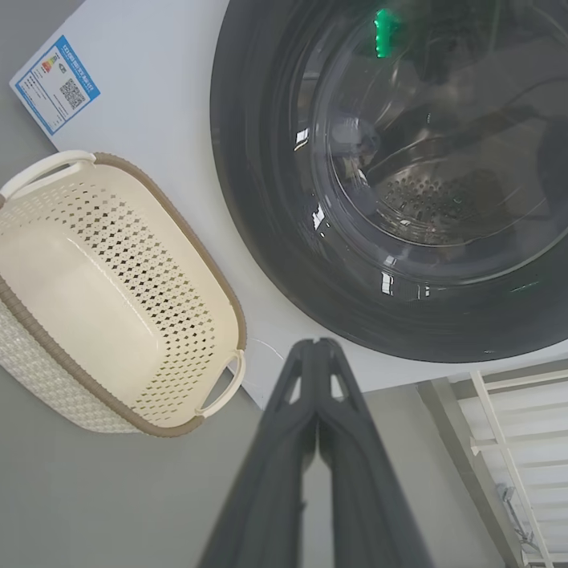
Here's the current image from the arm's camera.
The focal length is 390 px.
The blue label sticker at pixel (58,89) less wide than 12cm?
yes
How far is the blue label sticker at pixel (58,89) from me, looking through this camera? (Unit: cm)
about 45.4cm
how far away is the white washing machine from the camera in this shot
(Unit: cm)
about 42.6cm
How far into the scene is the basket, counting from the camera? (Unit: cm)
about 50.7cm
